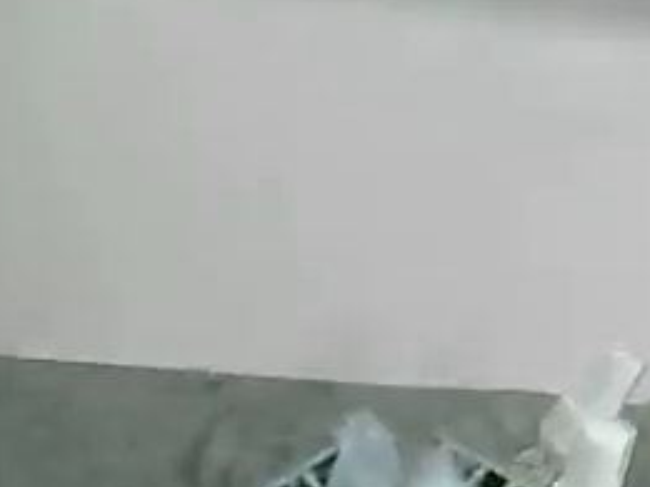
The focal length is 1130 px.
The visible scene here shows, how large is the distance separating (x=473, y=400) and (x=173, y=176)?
187mm

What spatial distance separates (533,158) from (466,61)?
0.192 ft

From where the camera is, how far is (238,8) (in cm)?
50.3

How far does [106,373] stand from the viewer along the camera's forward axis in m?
0.561

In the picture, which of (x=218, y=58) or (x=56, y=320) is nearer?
(x=218, y=58)

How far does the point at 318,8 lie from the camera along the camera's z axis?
19.82 inches

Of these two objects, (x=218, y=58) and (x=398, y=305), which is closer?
(x=218, y=58)

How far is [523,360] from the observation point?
0.581m

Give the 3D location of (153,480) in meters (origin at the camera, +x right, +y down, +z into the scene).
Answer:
(-0.075, 0.104, 0.498)

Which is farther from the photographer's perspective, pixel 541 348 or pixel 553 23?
pixel 541 348

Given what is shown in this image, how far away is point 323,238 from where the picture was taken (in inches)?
21.64

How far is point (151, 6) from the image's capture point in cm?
50.2

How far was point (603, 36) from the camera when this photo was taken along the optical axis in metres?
0.509

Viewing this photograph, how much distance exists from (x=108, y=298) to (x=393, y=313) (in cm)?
14.0

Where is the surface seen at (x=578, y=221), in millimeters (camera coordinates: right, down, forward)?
(124, -11, 548)

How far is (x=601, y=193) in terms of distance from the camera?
0.542 meters

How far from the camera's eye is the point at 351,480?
12.9 centimetres

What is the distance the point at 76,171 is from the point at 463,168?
180 mm

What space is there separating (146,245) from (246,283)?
0.167ft

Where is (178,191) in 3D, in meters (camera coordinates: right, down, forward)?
(-0.068, -0.024, 0.538)
